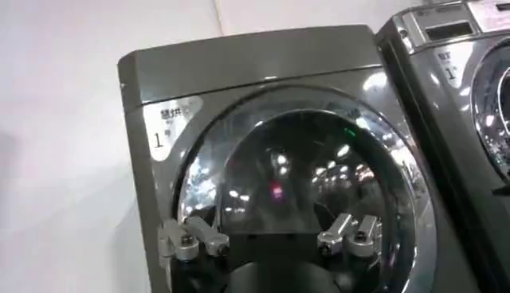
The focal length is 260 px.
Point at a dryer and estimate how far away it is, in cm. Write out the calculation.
Pixel: (257, 166)
Endpoints: (137, 193), (420, 154)
Size in the image = √((420 − 137)² + (193 − 154)²) = 286 px
Physical size ≈ 57.0 cm
Distance = focal length × physical size ÷ size in the image = 260 × 57.0 ÷ 286 = 51.8 cm
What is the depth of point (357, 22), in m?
1.426
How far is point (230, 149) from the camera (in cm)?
50.7
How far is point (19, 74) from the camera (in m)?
1.095
